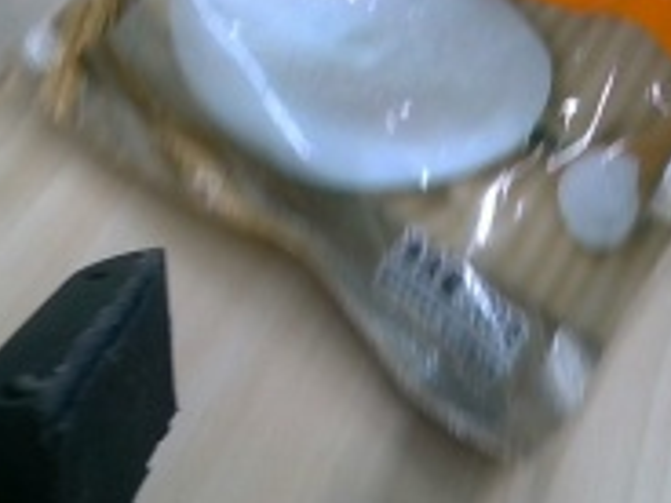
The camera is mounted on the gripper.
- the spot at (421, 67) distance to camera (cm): 18.3
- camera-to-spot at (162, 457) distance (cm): 15.4
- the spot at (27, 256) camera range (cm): 17.8
